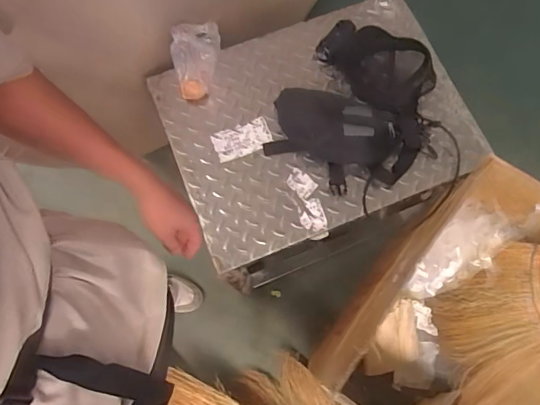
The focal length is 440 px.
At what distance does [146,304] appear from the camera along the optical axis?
55.6 cm

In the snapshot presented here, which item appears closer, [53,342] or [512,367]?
[53,342]

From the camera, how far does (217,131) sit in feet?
3.152

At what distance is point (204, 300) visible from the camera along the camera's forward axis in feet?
4.299

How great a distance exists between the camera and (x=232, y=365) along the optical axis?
49.45 inches

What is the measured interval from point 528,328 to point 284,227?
1.647 ft

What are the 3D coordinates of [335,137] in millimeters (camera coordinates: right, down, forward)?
(135, -132, 892)

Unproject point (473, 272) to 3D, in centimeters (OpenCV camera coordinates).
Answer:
(44.2, 15.2, 93.2)

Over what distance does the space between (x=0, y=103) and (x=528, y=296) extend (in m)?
0.903

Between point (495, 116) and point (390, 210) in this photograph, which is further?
point (495, 116)

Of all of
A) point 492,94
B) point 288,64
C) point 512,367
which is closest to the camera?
point 512,367

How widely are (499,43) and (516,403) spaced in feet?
3.714

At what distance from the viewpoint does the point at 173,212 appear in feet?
1.922

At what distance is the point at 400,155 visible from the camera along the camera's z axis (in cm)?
93.9

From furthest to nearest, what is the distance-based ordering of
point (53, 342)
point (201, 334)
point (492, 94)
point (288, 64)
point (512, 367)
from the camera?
point (492, 94)
point (201, 334)
point (288, 64)
point (512, 367)
point (53, 342)

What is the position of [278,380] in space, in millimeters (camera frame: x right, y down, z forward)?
(25, 496, 1223)

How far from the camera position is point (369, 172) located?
944 mm

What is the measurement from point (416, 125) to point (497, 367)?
1.654ft

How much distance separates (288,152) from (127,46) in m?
0.410

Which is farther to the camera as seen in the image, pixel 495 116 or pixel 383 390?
pixel 495 116

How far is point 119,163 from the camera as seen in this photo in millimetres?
509

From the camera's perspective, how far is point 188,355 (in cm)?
127.1

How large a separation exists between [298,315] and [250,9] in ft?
2.920
